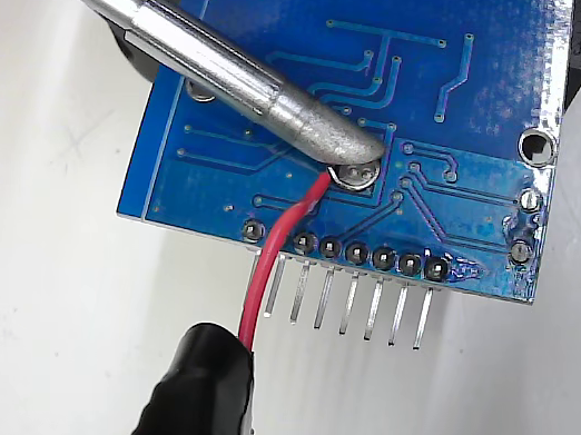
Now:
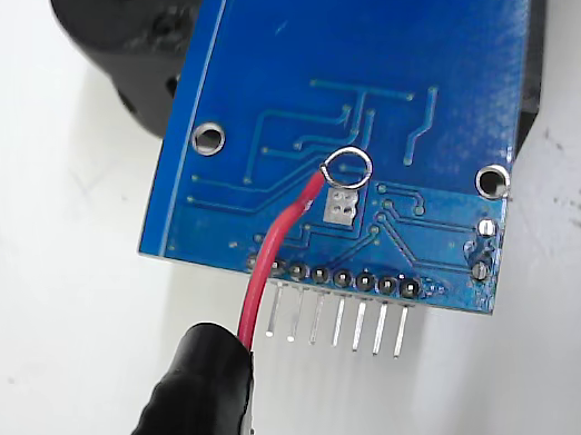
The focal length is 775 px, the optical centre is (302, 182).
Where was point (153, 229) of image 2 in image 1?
[134, 187]
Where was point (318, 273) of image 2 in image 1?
[328, 246]
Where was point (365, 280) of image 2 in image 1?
[384, 257]
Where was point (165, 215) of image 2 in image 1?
[151, 171]
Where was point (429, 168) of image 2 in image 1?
[464, 127]
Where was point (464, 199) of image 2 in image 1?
[504, 166]
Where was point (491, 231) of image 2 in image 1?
[535, 205]
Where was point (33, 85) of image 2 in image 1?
[27, 29]
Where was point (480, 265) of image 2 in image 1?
[520, 245]
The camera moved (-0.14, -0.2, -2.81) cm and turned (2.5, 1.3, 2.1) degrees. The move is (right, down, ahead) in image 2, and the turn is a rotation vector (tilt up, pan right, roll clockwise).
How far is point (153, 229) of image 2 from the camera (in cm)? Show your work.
In image 1: (134, 187)
Lens distortion: small
Corrected for the turn = (134, 187) rotated by (-2.5, -1.3, -2.1) degrees = (116, 227)
Parallax in x = 116 − 153 = -37 px
Pixels from centre = 116 − 302 = -186 px
Depth = (focal length × move right − pixels from centre × move ahead) ÷ parallax = (775 × (-0.14) − (-186) × (-2.81)) ÷ (-37) = (-108.5 − 522.66) ÷ (-37) = -631.16 ÷ (-37) = 17.1 cm
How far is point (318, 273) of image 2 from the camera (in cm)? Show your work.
In image 1: (328, 246)
Lens distortion: small
Corrected for the turn = (328, 246) rotated by (-2.5, -1.3, -2.1) degrees = (313, 279)
Parallax in y = 279 − 273 = 6 px, too small to triangulate
Depth ≈ 17.3 cm
